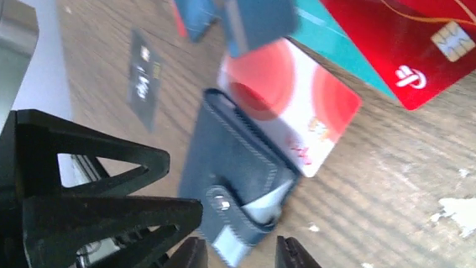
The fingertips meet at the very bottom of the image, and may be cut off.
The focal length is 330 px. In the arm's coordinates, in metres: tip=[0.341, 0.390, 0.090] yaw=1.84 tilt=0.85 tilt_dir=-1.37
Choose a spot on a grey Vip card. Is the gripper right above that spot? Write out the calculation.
Grey Vip card: at (145, 62)
Where the gripper would land: (376, 172)
Error right in the picture: about -0.210 m
Error up in the picture: about 0.022 m
Picture right, in the arm's axes = (cos(yaw), sin(yaw)) = (cos(1.84), sin(1.84)) = (-0.266, 0.964)
Picture up, in the arm's axes = (-sin(yaw), cos(yaw)) = (-0.964, -0.266)
Move = error right * picture right + error up * picture up = -0.210 * (-0.266, 0.964) + 0.022 * (-0.964, -0.266) = (0.035, -0.208) m
Goal = tip + move = (0.341, 0.390) + (0.035, -0.208) = (0.376, 0.182) m
Length of the move = sqrt(0.035^2 + (-0.208)^2) = 0.211 m
Lined up (within 0.02 m)? 0.211 >= 0.02, so no
